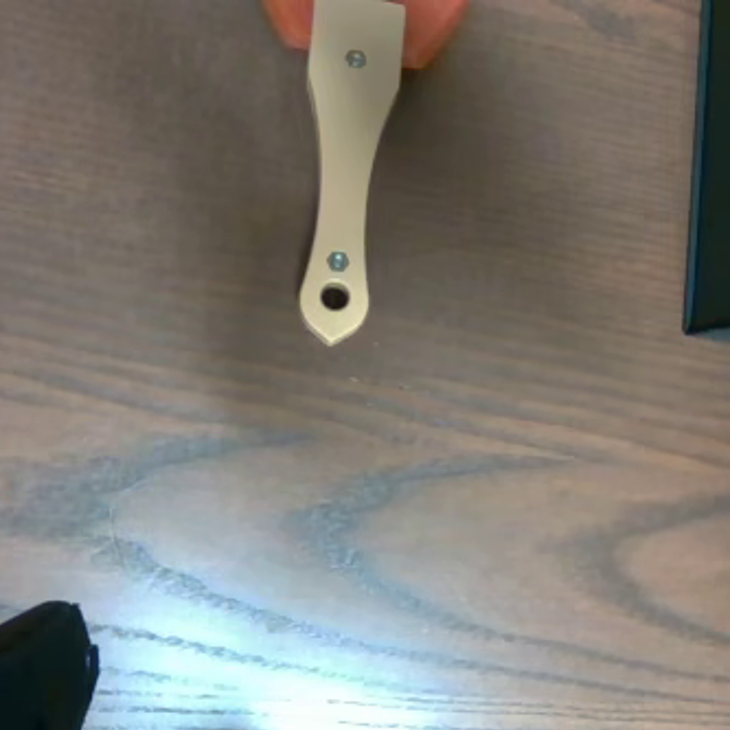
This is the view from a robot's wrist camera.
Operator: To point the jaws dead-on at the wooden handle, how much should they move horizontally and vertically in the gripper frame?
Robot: Move the gripper 1.3 inches left and 3.0 inches up.
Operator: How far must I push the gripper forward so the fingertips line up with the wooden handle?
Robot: About 8.7 inches along the axis.
